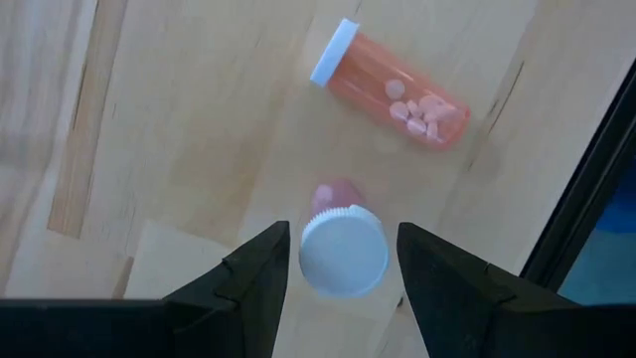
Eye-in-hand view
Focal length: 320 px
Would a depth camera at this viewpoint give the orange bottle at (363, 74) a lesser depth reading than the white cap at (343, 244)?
no
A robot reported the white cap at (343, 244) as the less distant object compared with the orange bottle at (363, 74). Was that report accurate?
yes
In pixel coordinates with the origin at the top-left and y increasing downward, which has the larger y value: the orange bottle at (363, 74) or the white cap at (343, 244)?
the white cap
